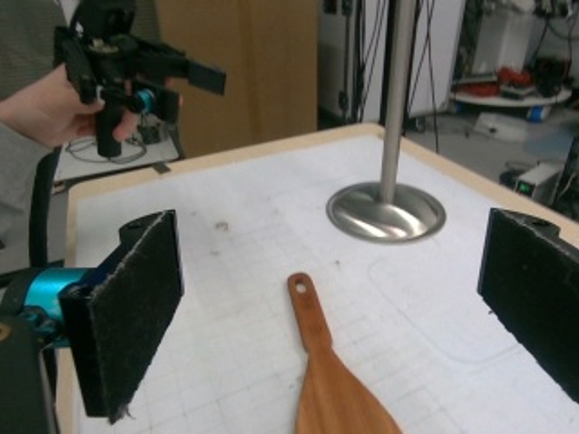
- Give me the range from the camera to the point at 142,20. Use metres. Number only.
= 2.297
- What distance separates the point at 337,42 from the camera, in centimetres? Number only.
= 218.2
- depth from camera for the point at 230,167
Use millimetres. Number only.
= 637
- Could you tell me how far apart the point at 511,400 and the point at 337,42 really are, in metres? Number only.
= 2.202
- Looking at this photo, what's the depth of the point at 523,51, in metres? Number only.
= 2.709
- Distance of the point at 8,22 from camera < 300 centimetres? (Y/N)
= Y
